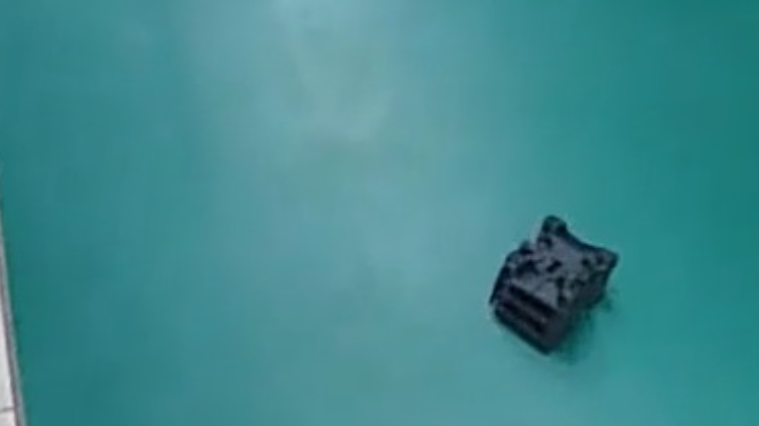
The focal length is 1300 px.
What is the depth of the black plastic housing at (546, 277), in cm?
31.8
